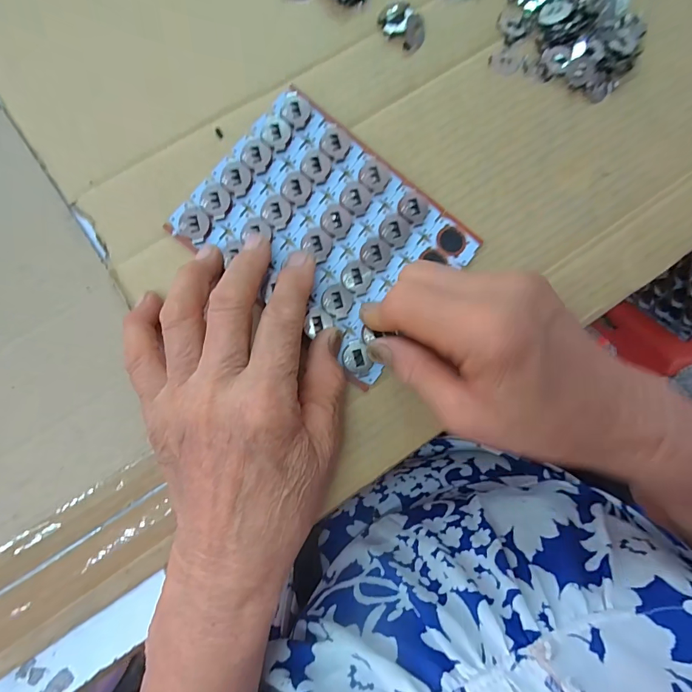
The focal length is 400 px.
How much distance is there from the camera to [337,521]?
32.2cm

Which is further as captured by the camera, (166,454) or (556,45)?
(556,45)

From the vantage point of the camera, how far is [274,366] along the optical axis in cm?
18.1

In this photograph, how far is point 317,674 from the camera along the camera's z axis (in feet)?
0.707

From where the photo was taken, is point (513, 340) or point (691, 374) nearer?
point (513, 340)

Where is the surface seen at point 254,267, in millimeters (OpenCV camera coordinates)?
(-47, -40, 207)

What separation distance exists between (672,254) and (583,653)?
233 mm

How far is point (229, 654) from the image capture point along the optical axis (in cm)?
17.5

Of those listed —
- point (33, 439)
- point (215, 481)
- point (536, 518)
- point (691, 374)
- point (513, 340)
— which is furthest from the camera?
point (691, 374)

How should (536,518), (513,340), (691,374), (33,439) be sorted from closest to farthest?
(513,340) → (33,439) → (536,518) → (691,374)

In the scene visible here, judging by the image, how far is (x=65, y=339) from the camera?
224 millimetres

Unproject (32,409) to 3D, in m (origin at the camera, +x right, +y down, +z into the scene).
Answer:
(-0.170, 0.034, 0.219)

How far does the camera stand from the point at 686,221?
0.847ft

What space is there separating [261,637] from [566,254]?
0.269m

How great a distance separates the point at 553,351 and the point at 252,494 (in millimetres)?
140

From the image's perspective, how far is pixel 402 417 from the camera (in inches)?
9.28

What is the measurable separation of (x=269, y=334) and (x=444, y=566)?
168 millimetres

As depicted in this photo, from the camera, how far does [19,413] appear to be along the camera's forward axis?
21.8 centimetres

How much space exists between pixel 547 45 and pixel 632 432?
24.5 centimetres

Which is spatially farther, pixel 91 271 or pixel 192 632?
pixel 91 271

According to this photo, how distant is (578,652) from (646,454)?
0.311 ft

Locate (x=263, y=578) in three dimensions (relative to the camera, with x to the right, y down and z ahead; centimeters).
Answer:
(-3.7, 10.4, 18.1)

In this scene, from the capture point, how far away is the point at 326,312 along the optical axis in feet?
0.758
